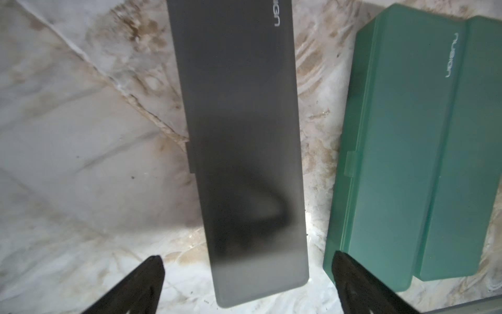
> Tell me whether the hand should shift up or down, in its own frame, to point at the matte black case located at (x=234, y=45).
up
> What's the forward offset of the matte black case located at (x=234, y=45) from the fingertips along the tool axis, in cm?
5.3 centimetres
